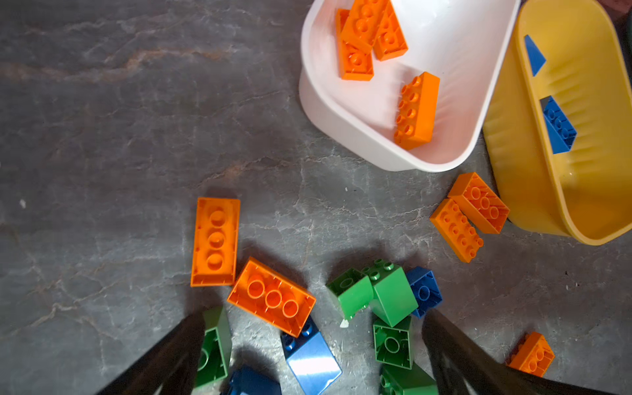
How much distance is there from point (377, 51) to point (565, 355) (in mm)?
430

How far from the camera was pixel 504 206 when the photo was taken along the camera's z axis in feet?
0.826

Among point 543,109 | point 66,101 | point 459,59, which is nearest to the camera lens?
point 66,101

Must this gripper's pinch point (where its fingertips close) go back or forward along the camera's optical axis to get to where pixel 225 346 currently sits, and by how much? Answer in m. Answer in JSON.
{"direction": "forward", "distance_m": 0.064}

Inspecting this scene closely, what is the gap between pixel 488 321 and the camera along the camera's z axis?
0.261 m

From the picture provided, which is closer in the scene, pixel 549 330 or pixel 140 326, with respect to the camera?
pixel 140 326

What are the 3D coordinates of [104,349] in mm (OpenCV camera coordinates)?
(-155, 106, 164)

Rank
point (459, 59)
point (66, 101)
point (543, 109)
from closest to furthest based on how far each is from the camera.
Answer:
point (66, 101)
point (459, 59)
point (543, 109)

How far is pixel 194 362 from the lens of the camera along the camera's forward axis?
8.7 cm

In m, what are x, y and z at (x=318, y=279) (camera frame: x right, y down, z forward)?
(0.005, 0.074, 0.211)

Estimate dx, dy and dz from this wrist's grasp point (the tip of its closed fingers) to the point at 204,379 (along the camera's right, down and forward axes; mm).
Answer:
(-70, 61, 50)

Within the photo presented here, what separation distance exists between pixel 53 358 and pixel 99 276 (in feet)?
0.185

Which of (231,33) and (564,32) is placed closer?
(231,33)

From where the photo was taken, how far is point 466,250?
0.246 meters

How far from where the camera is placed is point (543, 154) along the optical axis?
0.705 ft

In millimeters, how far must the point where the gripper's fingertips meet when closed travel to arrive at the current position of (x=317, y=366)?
108

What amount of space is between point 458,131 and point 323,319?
20.4 cm

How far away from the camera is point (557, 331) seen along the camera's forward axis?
28.9cm

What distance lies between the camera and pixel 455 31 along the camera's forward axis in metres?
0.264

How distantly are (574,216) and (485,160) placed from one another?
13.2 cm

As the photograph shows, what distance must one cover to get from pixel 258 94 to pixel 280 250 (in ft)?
0.449

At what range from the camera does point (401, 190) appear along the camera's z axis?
9.52 inches

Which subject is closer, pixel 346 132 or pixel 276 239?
pixel 346 132

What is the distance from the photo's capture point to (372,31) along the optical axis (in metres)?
0.214

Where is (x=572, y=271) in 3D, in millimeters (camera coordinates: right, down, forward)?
(357, 97, 306)

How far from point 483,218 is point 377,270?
5.31 inches

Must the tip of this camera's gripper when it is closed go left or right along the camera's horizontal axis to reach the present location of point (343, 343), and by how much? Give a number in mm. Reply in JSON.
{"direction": "right", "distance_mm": 29}
